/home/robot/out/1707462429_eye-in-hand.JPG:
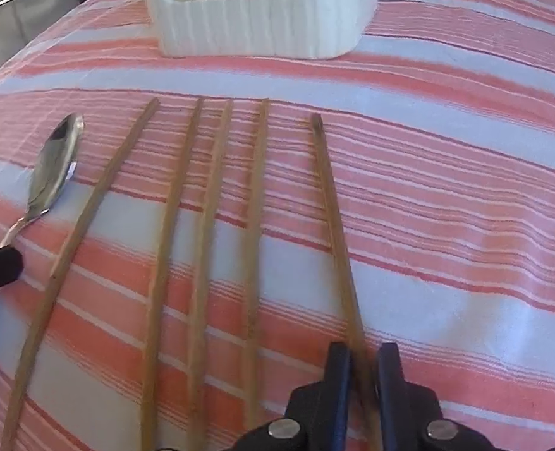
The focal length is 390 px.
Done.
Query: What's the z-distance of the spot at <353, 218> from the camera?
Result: approximately 6.2 in
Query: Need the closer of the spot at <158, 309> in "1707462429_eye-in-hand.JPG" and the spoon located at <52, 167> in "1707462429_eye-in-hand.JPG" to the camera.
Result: the spot at <158, 309> in "1707462429_eye-in-hand.JPG"
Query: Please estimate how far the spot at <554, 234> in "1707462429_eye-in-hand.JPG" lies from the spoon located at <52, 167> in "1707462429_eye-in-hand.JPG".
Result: approximately 10.2 in
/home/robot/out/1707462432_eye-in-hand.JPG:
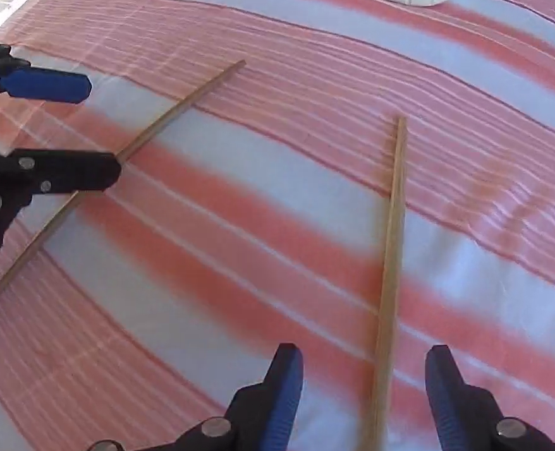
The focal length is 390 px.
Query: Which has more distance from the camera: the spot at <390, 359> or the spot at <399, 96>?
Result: the spot at <399, 96>
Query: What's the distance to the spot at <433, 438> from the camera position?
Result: approximately 4.6 in
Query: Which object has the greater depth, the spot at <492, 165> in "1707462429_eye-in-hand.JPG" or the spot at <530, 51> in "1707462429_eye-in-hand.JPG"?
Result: the spot at <530, 51> in "1707462429_eye-in-hand.JPG"
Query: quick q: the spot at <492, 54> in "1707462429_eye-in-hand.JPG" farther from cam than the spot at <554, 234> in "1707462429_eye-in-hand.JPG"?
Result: yes
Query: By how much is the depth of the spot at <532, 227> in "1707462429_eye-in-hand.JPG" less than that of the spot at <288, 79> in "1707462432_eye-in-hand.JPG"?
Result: 2.3 in
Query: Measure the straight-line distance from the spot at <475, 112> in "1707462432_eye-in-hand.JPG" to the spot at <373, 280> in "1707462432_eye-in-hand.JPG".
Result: approximately 4.0 in
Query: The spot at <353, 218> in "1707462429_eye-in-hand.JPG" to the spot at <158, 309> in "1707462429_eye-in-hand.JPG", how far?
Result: approximately 3.4 in
